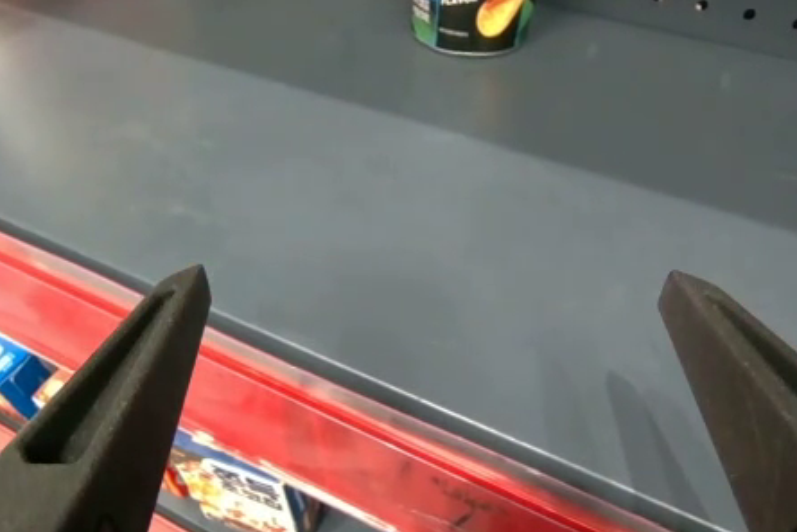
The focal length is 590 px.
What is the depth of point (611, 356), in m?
0.196
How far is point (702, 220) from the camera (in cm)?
24.0
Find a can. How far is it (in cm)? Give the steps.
Location: (469, 15)
Edges: (413, 18), (530, 18)
Span in the image = 530 - 413 = 117 px
Physical span: about 6.4 cm
Depth = focal length * physical span / span in the image = 590 * 6.4 / 117 = 32.3 cm
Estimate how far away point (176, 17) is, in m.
0.344
